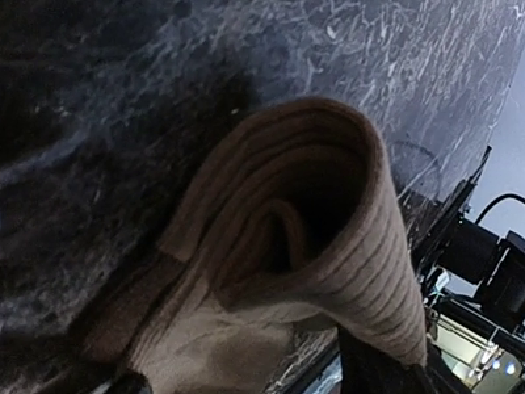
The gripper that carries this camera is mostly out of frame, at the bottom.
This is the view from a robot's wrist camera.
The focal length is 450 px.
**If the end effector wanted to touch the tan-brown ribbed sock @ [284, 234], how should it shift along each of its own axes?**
0.1 cm right; 3.0 cm up; 2.0 cm forward

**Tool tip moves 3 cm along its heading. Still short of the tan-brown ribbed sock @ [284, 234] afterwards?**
no

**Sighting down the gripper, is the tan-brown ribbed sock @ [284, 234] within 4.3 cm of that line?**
yes

